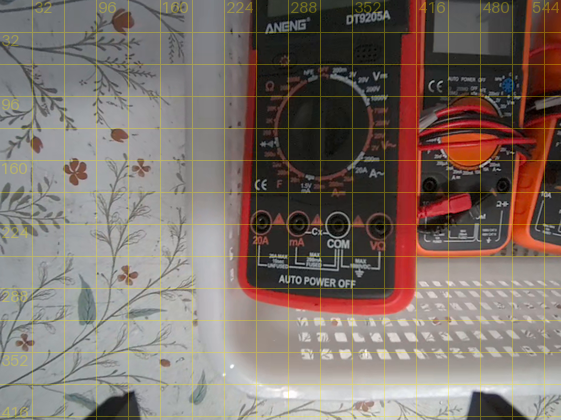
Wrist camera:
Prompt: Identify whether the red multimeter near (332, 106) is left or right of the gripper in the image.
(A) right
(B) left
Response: (A)

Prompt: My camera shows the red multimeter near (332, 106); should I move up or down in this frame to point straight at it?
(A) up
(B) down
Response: (A)

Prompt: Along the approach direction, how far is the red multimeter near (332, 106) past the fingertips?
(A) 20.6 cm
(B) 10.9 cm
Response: (B)

